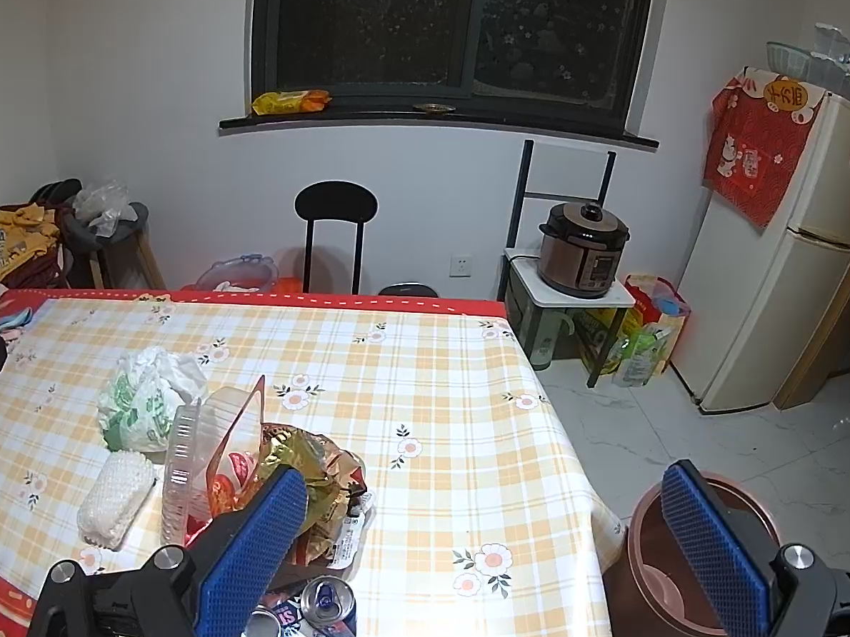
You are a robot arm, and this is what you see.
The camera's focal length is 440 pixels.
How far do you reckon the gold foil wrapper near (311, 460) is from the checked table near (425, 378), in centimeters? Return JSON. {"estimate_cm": 30.0}
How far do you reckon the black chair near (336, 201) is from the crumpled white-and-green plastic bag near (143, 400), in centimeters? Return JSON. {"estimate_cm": 86.0}
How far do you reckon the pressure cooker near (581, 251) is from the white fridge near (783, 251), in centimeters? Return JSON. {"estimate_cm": 71.8}
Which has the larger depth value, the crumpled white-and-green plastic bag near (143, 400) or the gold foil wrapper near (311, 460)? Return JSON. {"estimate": "crumpled white-and-green plastic bag"}
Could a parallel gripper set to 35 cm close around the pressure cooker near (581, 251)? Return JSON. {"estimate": true}
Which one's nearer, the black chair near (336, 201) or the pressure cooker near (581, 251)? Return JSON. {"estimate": "black chair"}
